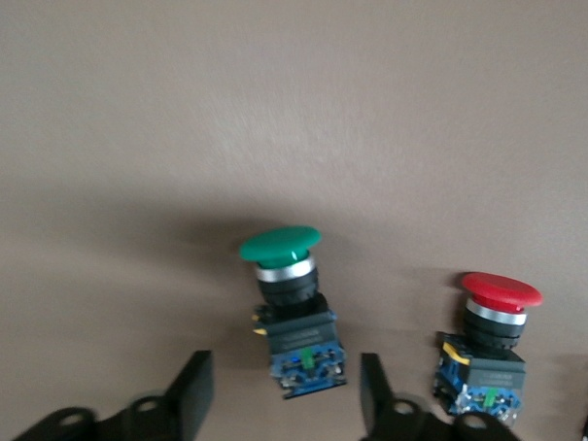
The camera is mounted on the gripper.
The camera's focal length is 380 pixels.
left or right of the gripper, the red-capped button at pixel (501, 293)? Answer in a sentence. The red-capped button at pixel (501, 293) is positioned to the gripper's right.
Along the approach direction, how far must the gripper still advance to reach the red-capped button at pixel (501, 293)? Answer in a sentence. The axial distance from the jaws to the red-capped button at pixel (501, 293) is 2.8 cm.
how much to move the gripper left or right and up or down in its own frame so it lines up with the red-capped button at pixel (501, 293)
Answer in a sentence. To center the red-capped button at pixel (501, 293) on the tool axis, the gripper moves 10.6 cm right and 2.7 cm up.
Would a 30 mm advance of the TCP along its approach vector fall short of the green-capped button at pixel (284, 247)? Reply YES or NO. NO
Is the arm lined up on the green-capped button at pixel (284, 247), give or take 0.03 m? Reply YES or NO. NO
